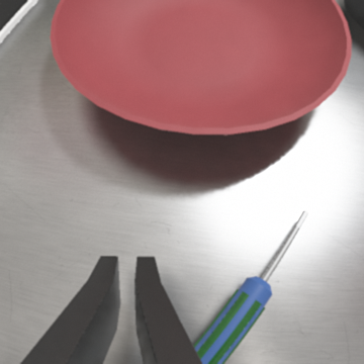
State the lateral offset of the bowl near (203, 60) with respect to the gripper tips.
right: 4.2 cm
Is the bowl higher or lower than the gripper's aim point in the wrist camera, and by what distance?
up: 9.3 cm
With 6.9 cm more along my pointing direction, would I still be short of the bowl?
yes
